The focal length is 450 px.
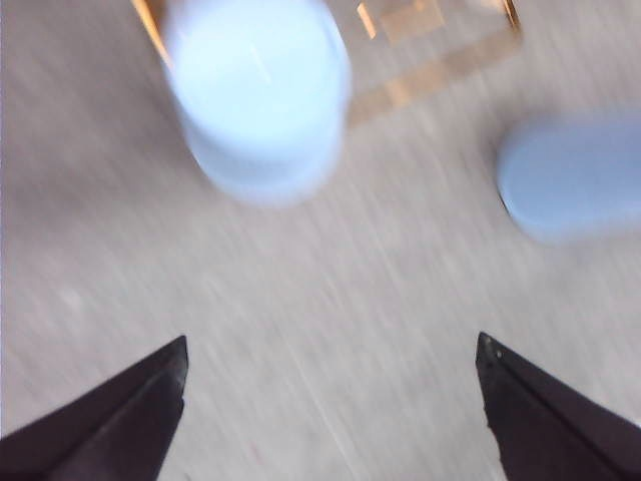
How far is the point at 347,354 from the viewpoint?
0.309 metres

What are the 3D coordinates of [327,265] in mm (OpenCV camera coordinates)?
(-4, 17, 305)

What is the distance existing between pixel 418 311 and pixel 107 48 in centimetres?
25.9

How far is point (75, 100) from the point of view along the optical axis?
0.272m

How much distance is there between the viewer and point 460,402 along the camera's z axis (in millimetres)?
326

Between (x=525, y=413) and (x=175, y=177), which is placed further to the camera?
(x=175, y=177)

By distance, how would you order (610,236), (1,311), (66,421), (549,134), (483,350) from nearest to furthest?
(66,421)
(483,350)
(1,311)
(549,134)
(610,236)

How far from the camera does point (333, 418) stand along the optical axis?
30.8 cm

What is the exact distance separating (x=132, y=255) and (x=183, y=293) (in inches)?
1.51

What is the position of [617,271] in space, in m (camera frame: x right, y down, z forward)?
(0.216, 0.024, 0.349)

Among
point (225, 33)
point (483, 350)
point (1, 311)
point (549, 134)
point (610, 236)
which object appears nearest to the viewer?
point (483, 350)

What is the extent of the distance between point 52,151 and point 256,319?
0.158 meters

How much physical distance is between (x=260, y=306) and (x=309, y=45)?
0.184 metres

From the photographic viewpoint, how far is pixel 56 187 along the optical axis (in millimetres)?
271

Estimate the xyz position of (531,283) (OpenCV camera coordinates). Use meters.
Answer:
(0.145, 0.032, 0.335)

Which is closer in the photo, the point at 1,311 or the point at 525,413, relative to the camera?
the point at 525,413

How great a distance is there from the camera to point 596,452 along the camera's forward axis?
0.251 ft

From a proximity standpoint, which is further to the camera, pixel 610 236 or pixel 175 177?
pixel 610 236

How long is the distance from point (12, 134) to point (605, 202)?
342mm

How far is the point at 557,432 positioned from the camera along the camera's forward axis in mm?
88

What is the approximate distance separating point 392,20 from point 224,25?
0.651 feet

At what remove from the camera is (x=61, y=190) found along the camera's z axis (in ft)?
0.891

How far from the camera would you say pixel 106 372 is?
0.916ft
